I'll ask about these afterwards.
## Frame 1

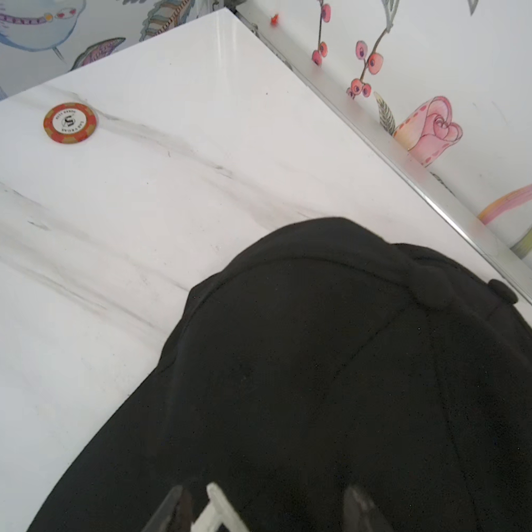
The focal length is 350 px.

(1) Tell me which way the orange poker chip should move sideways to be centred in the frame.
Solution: right
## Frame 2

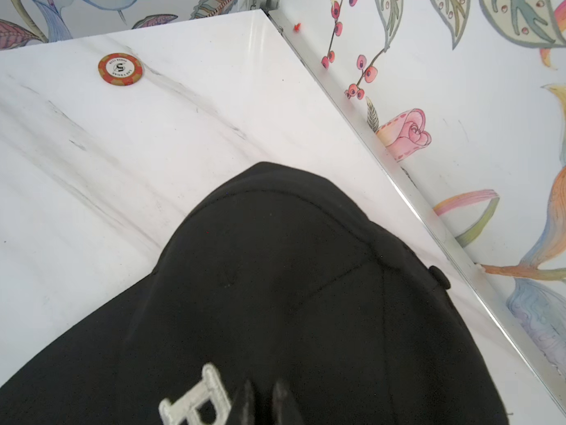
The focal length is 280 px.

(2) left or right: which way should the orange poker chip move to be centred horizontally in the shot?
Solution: right
